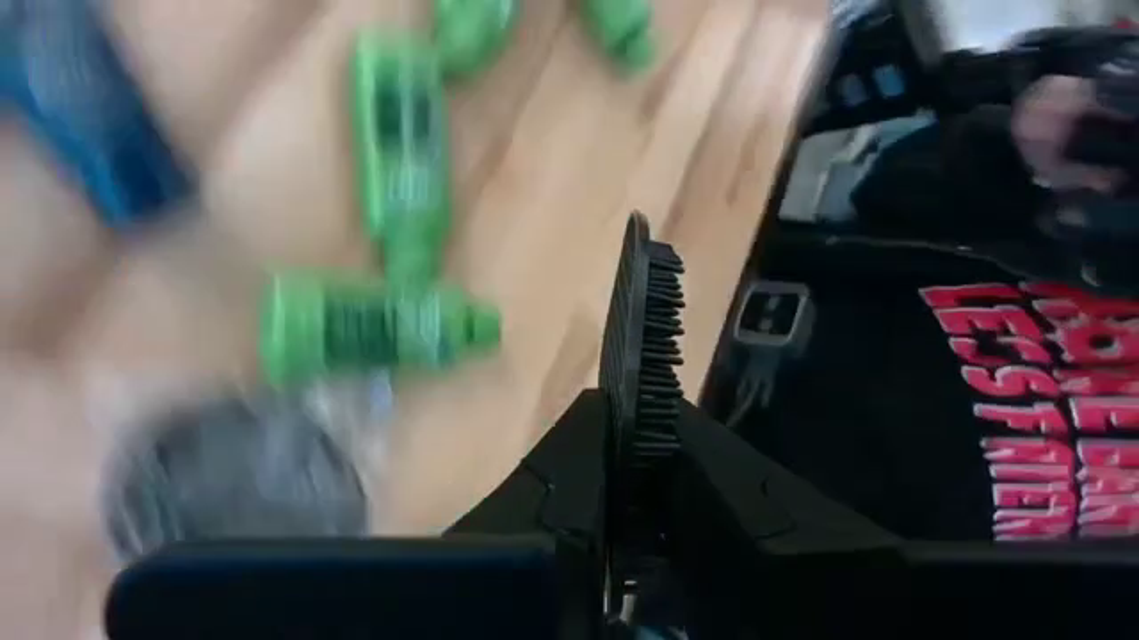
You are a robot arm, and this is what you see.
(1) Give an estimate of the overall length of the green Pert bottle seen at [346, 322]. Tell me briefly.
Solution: Roughly 9.7 cm at its longest.
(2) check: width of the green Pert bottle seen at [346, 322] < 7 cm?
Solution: Yes.
